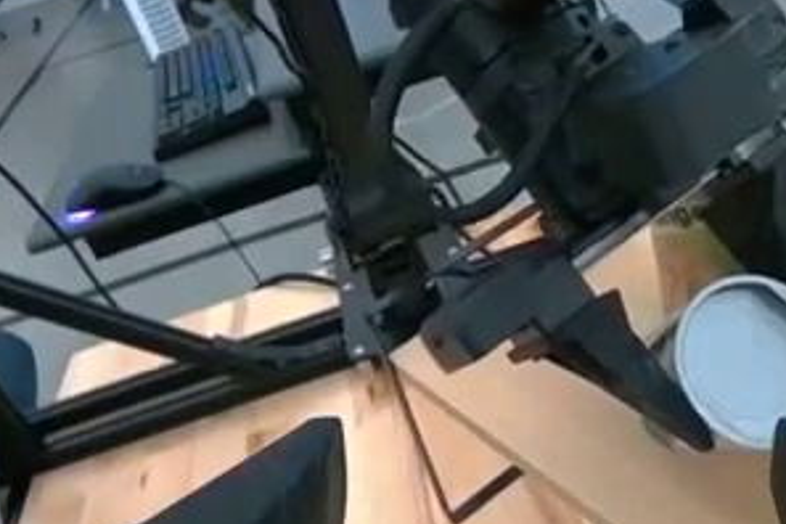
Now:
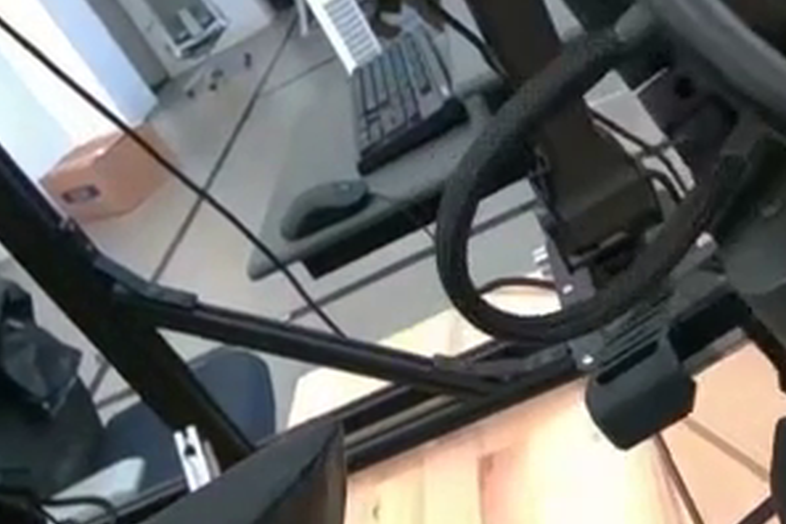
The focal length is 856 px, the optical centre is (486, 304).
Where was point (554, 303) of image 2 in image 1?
[334, 299]
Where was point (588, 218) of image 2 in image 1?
[375, 217]
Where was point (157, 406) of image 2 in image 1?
out of view
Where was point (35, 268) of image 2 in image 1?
out of view
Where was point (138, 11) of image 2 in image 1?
out of view
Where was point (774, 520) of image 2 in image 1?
[503, 492]
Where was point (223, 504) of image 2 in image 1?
on the gripper
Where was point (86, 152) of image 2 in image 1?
out of view
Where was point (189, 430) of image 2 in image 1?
out of view
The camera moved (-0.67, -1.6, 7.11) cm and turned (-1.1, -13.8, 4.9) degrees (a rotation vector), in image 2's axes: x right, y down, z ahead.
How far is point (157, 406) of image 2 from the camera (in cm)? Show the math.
In image 1: out of view, so can't triangulate
Depth by eye ≈ 67.1 cm
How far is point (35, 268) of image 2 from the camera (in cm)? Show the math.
In image 1: out of view, so can't triangulate
Depth by eye ≈ 59.8 cm
